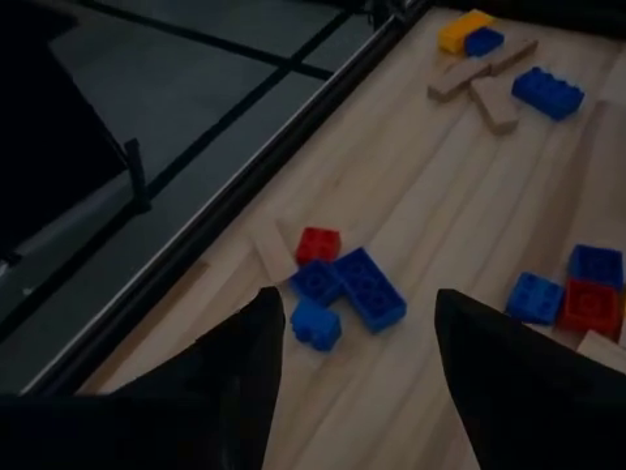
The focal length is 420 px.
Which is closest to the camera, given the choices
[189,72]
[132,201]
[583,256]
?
[583,256]

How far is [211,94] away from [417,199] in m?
1.807

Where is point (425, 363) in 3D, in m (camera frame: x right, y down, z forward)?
(0.084, 0.096, 0.311)

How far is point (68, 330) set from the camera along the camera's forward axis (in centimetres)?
137.3

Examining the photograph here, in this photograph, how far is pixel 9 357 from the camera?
1.356 meters

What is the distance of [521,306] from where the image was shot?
11.97 inches

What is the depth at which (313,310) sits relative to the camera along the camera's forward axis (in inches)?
12.41

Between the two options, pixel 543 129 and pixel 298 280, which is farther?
pixel 543 129

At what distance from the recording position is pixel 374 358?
1.048 ft

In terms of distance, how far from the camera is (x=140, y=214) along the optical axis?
162.4 cm

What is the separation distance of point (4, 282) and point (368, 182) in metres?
1.613

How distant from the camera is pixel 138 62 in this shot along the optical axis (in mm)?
2268

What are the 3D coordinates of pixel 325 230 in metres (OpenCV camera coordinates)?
(0.011, -0.004, 0.371)

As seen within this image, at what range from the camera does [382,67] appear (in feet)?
1.736

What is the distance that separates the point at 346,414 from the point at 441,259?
0.151m

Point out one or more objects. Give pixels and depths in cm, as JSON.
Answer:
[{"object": "black frame rail", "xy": [249, 186], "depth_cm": 42.7}]

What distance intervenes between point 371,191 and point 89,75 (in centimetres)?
237.4

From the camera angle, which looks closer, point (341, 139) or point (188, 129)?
point (341, 139)
